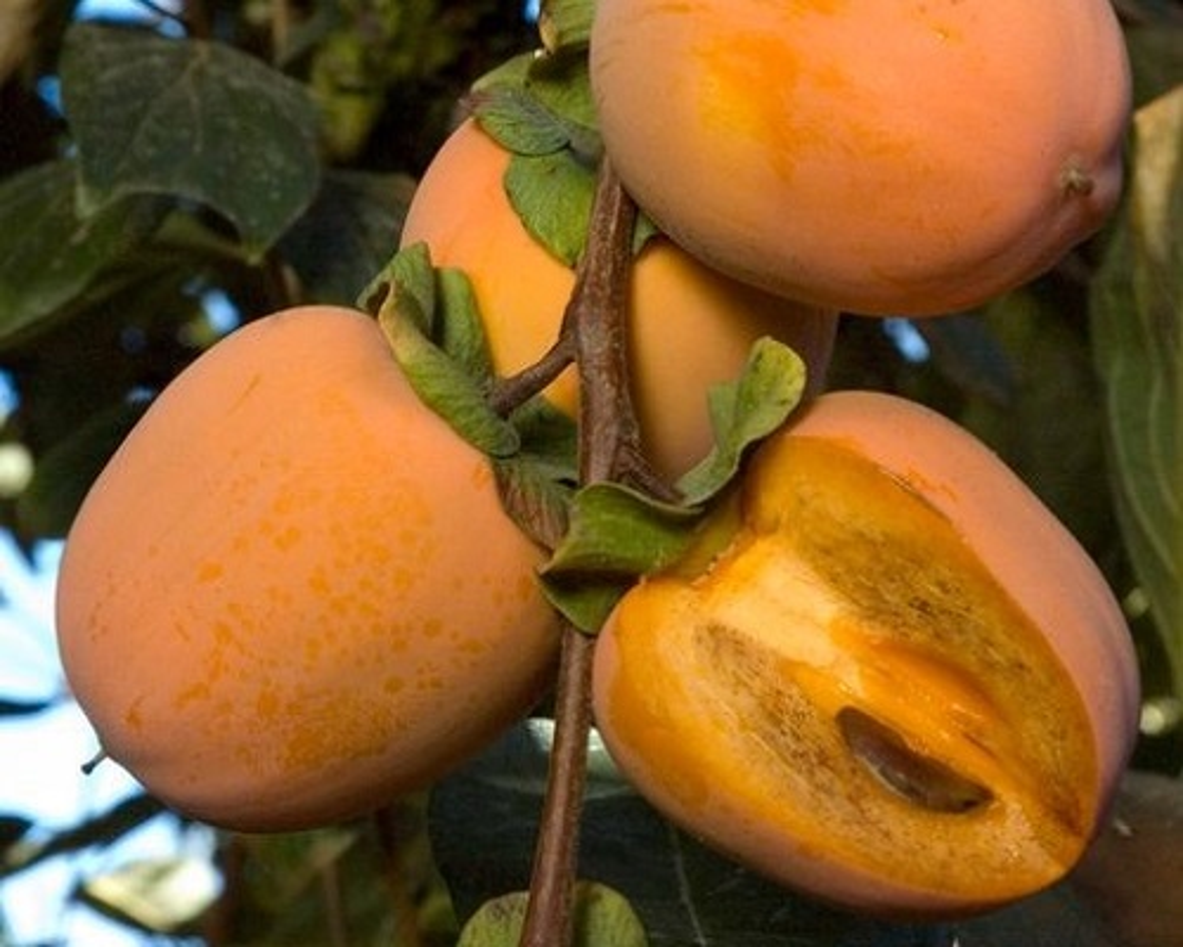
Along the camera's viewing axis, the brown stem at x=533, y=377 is 57.9 centimetres out.
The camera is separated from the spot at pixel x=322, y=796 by 57.2 centimetres.
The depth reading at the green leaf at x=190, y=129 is 77.3 centimetres.
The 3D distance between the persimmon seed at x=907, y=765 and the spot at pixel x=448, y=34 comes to 34.2 centimetres.
